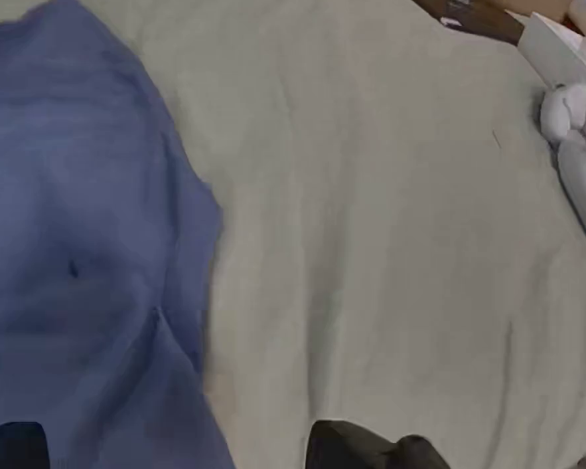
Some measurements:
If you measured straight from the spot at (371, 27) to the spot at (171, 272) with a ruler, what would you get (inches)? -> Best guess: 13.8 inches.
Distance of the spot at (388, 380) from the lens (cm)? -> Its depth is about 18.7 centimetres.
